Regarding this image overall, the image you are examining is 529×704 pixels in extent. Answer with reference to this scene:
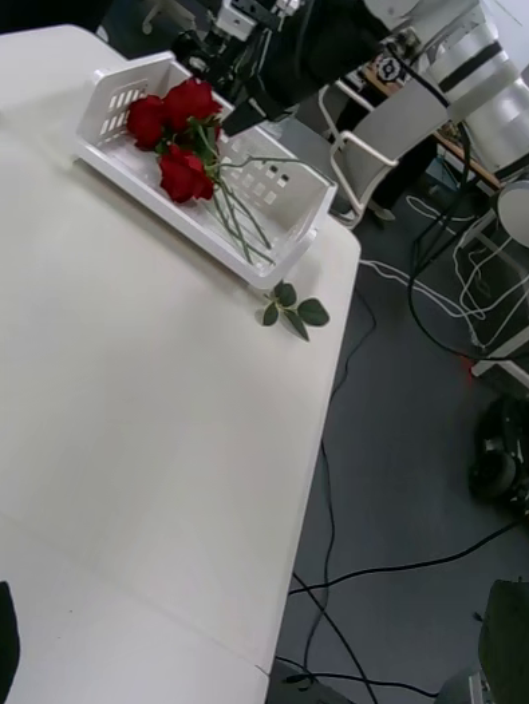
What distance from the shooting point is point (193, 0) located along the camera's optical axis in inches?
150.91

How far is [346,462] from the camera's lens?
75.05 inches

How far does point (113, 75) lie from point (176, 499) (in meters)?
0.57

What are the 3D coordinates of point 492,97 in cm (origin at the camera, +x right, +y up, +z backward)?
(23.3, 26.2, -53.2)

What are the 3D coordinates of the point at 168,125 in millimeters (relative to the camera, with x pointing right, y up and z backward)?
(-150, 355, -804)

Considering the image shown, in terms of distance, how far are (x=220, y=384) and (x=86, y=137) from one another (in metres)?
0.40

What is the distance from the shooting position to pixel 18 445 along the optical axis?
44.2 cm

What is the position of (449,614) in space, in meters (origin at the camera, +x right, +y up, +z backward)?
(0.608, -0.868, -1.754)

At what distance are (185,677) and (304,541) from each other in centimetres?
124.6

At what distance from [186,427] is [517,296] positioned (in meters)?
3.85

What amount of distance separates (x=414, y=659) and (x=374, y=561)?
286mm

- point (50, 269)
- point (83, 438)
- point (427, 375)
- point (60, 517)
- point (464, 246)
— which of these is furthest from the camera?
point (464, 246)

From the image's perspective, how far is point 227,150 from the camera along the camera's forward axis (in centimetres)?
90.5

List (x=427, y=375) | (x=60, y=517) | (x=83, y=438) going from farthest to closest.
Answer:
(x=427, y=375) > (x=83, y=438) > (x=60, y=517)

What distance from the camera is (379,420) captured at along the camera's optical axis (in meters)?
2.16

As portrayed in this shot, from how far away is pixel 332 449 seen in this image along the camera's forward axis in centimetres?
190.5

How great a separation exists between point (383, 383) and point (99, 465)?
2.00 meters

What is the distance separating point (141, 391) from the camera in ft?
1.81

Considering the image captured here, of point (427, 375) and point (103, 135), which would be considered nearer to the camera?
point (103, 135)

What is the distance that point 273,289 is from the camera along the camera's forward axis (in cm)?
80.3

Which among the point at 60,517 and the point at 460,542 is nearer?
the point at 60,517

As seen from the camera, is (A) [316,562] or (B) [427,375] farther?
(B) [427,375]

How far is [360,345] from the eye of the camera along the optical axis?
7.979 ft
